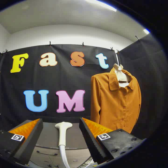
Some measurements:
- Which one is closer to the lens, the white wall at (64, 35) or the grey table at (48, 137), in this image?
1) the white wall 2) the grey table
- 2
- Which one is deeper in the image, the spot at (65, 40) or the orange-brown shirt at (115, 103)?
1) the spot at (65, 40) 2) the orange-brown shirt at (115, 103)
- 1
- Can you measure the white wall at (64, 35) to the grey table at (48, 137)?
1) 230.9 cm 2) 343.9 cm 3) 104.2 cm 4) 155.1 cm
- 4
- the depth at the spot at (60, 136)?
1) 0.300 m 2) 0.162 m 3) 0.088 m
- 1
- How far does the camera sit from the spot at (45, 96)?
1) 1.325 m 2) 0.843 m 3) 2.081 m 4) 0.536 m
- 2
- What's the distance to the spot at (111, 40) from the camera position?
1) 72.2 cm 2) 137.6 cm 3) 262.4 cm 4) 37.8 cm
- 2
